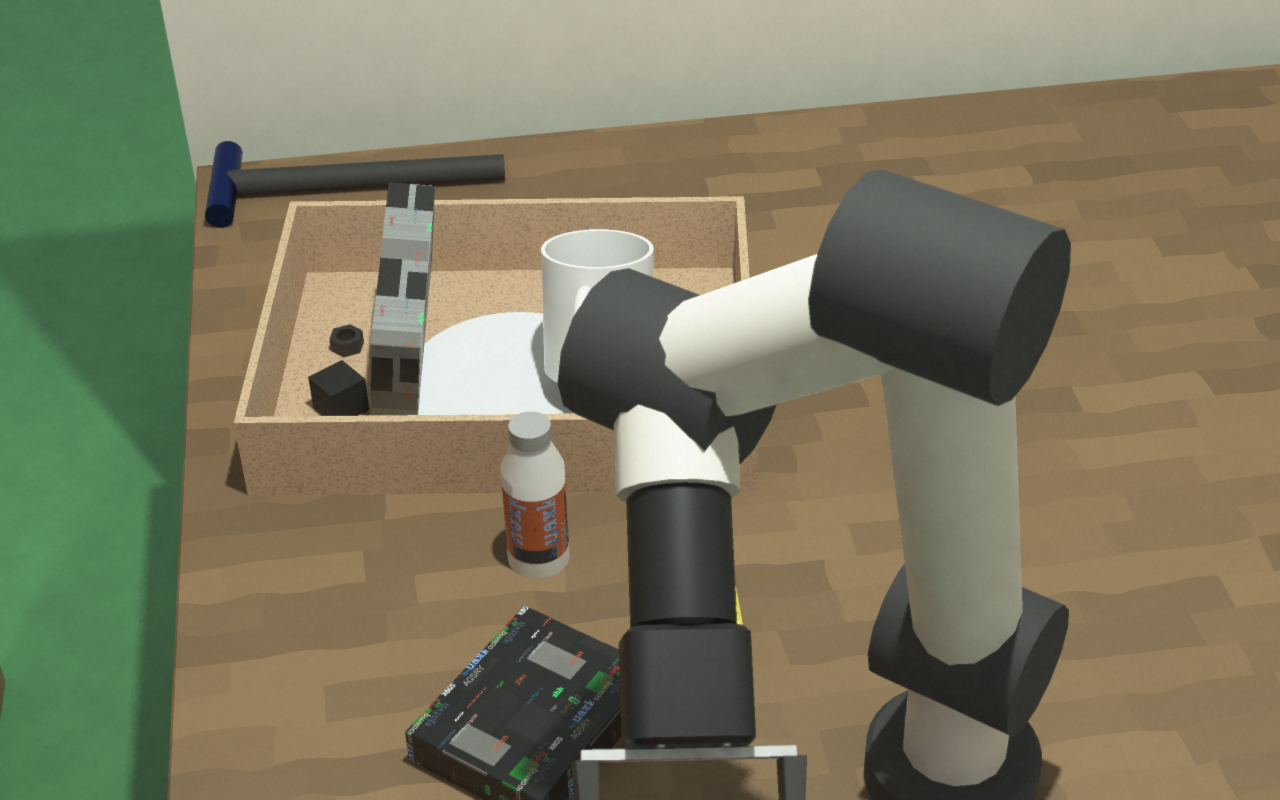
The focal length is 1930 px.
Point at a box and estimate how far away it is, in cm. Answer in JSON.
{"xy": [402, 300], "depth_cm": 151.5}
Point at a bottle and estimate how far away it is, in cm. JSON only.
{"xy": [534, 498], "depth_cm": 139.0}
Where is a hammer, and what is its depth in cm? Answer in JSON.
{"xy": [333, 177], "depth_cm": 182.9}
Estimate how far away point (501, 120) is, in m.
1.960
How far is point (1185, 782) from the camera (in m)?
1.285
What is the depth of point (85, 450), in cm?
262.6
